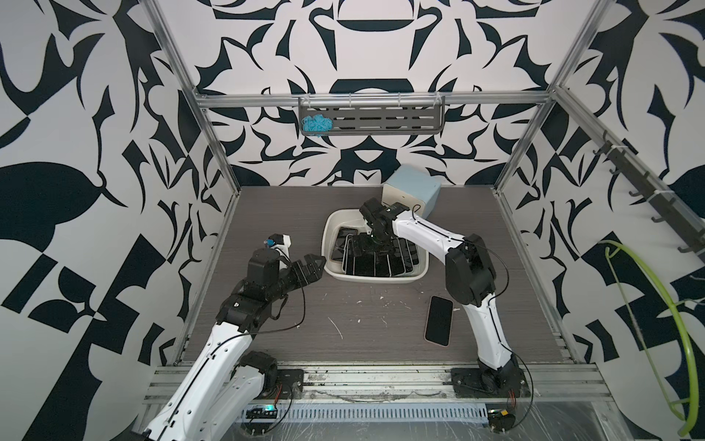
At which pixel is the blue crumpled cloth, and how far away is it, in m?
(318, 125), 0.922 m
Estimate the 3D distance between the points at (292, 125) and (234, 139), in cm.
24.5
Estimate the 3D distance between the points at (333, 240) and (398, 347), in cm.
42.1
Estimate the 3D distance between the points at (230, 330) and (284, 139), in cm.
77.3
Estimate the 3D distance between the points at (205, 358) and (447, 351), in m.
0.647
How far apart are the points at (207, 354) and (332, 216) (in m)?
0.621
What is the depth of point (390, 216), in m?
0.714
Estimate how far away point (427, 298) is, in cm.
90.5
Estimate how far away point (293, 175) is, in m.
1.225
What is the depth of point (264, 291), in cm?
56.5
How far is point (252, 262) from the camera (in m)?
0.559
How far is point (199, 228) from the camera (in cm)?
100.0
